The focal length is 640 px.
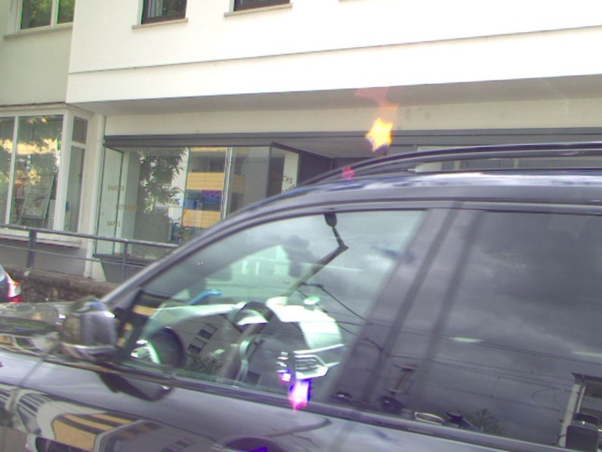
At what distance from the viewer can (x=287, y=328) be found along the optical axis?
2.22m

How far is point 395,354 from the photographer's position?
10.1ft

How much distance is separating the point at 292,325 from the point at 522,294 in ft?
3.38

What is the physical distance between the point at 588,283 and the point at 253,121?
9.23 metres

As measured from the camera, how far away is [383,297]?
1.47 meters

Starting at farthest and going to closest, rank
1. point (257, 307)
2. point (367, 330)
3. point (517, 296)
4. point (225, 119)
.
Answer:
point (225, 119)
point (367, 330)
point (257, 307)
point (517, 296)

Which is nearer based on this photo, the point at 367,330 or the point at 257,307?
the point at 257,307

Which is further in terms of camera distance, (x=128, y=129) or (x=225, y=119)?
(x=128, y=129)

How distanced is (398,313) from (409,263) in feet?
0.39

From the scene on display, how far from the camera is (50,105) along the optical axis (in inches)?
469

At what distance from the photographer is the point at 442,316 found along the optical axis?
143 cm

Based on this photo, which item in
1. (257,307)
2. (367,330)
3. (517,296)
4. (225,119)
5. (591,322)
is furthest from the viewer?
(225,119)

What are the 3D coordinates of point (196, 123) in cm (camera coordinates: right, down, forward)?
(-174, -163, 1088)

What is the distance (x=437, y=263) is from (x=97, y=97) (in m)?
10.3

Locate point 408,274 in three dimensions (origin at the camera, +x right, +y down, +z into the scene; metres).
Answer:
(0.26, 0.11, 1.53)

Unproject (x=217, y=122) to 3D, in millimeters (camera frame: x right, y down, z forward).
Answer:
(-1361, -1612, 10618)

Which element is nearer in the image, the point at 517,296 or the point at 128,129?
the point at 517,296

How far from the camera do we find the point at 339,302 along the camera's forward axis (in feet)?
10.5

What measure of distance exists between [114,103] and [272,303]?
30.9 feet

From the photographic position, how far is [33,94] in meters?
13.3

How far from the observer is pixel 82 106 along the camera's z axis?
1132 cm

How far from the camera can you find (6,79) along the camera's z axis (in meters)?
13.8

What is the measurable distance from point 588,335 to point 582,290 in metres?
0.12
